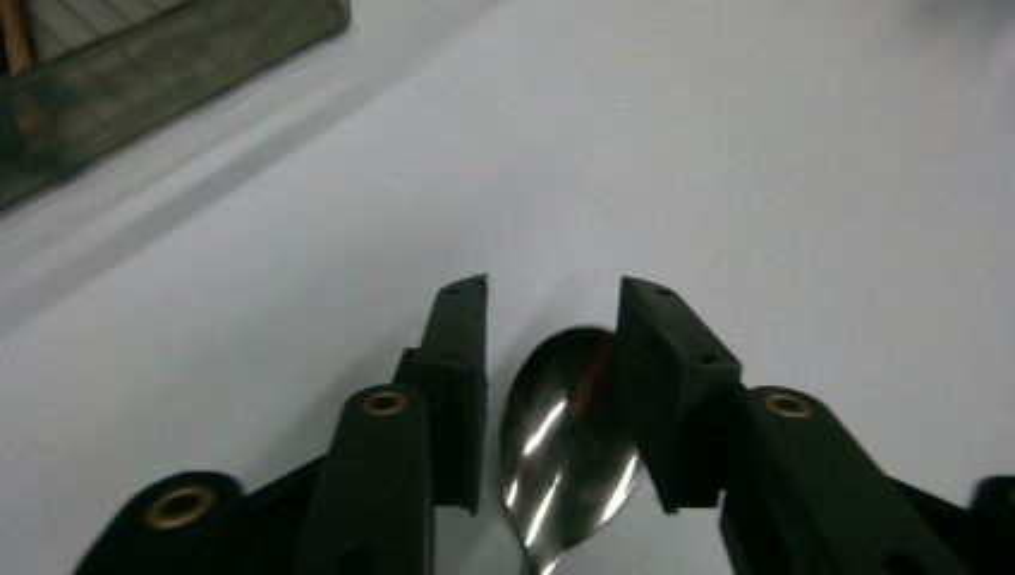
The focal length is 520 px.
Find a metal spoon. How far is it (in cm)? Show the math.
Location: (563, 463)
Edges: (542, 343), (584, 538)
Span in the image = sqrt((584 - 542)**2 + (538 - 343)**2) = 199 px
Actual span ~ 4.2 cm
Depth = focal length * actual span / span in the image = 520 * 4.2 / 199 = 11.0 cm
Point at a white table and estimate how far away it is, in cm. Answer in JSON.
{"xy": [776, 144], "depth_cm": 19.4}
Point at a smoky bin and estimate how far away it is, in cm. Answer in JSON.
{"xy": [147, 89], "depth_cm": 14.7}
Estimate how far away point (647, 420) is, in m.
0.086
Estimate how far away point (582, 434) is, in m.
0.111
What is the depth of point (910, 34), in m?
0.240
